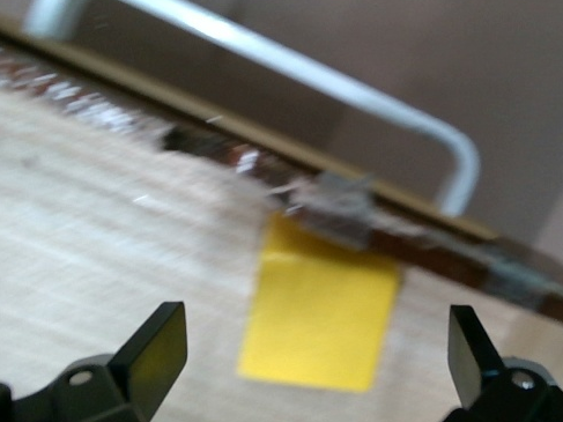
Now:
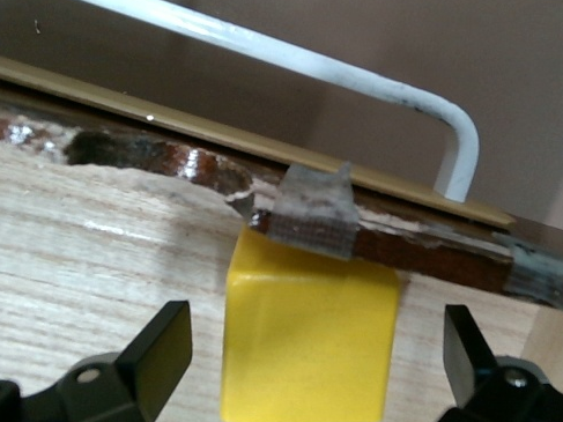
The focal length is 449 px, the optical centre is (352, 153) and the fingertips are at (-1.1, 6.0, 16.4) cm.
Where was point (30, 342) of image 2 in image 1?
[73, 297]
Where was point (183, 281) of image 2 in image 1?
[213, 256]
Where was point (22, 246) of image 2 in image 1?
[81, 212]
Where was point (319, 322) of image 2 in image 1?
[327, 301]
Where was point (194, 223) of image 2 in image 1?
[229, 208]
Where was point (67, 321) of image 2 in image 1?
[108, 281]
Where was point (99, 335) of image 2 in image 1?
[134, 297]
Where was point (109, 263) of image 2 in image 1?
[153, 234]
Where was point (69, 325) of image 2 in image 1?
[109, 285]
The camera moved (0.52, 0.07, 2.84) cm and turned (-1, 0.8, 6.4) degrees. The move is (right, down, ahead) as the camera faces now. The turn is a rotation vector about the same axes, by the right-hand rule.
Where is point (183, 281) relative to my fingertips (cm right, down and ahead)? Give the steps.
Same point in image 1: (213, 256)
Lens distortion: small
With the camera's turn undone = (213, 256) rotated by (1, -0.8, -6.4) degrees = (219, 263)
Parallax in x = 219 - 183 = 36 px
Pixels from centre = 219 - 352 = -133 px
Depth = (focal length * move right - pixels from centre * move ahead) / parallax = (449 * 0.52 - (-133) * 2.84) / 36 = (233.48 - (-377.72)) / 36 = 611.2 / 36 = 17.0 cm
Right of the camera = (x - centre x) * depth / focal length = (183 - 352) * 17.0 / 449 = -6.4 cm
Down from the camera = (y - centre y) * depth / focal length = (281 - 153) * 17.0 / 449 = 4.8 cm
Offset = (right, down, depth) - fingertips = (-6.4, 4.8, 17.0) - (-1.1, 6.0, 16.4) = (-5.3, -1.2, 0.6) cm
Between the fingers? no
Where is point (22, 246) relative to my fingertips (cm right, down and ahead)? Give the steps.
Same point in image 1: (81, 212)
Lens distortion: small
With the camera's turn undone = (81, 212) rotated by (1, -0.8, -6.4) degrees = (81, 235)
Parallax in x = 81 - 22 = 59 px
Pixels from centre = 81 - 352 = -271 px
Depth = (focal length * move right - pixels from centre * move ahead) / parallax = (449 * 0.52 - (-271) * 2.84) / 59 = (233.48 - (-769.64)) / 59 = 1003.12 / 59 = 17.0 cm
Right of the camera ~ -12.7 cm
Down from the camera ~ 3.6 cm
Offset = (right, down, depth) - fingertips = (-12.7, 3.6, 17.0) - (-1.1, 6.0, 16.4) = (-11.6, -2.4, 0.6) cm
Between the fingers? no
